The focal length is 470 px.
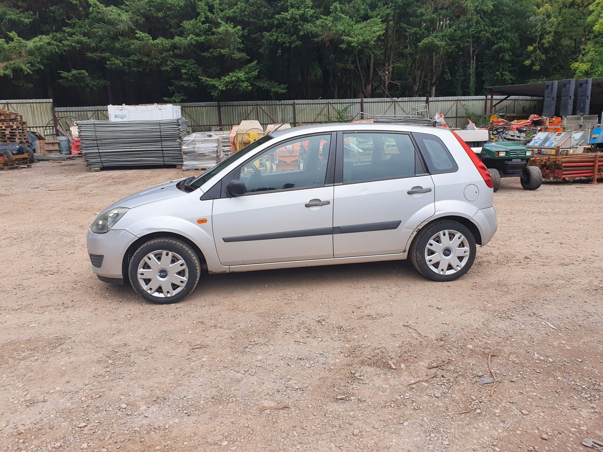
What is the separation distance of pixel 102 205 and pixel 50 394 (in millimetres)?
8025

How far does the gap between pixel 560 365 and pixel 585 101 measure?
20546 millimetres

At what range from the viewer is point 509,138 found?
2091 cm

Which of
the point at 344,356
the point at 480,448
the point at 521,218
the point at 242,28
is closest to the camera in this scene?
the point at 480,448

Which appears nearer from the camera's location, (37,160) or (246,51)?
(37,160)

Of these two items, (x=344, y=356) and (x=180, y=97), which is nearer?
(x=344, y=356)

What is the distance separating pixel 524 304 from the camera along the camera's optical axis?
4445mm

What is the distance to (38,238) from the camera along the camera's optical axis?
7.61m

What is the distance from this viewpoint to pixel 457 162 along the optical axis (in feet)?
16.3

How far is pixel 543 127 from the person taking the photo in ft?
64.2

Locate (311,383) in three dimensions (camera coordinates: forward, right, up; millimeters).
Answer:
(3279, 69, -1090)

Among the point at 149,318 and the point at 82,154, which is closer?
the point at 149,318

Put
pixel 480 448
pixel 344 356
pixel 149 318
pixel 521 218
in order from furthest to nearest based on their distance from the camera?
1. pixel 521 218
2. pixel 149 318
3. pixel 344 356
4. pixel 480 448

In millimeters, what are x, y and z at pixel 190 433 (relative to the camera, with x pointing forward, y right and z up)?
(2791, -657, -1226)

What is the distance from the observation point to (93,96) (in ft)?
103

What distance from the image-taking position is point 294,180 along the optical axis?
4.74m

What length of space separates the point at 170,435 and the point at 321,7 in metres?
25.5

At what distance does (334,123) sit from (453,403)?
3021 millimetres

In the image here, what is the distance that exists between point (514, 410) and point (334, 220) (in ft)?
7.79

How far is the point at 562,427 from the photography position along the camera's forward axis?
275 cm

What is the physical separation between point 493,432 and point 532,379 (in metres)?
0.70

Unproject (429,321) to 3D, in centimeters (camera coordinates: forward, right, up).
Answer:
(412, 112, -84)

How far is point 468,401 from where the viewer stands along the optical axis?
119 inches
